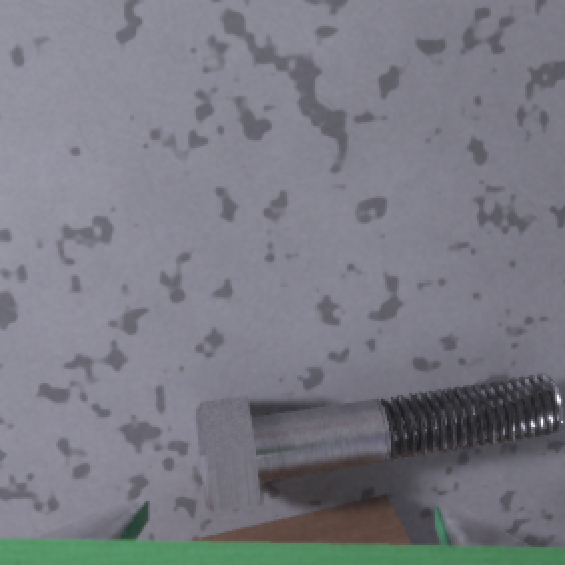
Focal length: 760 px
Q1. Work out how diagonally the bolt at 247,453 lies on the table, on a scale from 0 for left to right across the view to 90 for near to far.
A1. 5°.

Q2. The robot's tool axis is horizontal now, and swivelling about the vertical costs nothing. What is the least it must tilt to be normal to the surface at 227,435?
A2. 30°.

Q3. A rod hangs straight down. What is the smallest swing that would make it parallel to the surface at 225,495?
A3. 90°.

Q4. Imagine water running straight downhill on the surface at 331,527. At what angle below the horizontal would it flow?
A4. 90°.

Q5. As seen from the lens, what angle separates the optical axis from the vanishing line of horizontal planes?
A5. 73°.

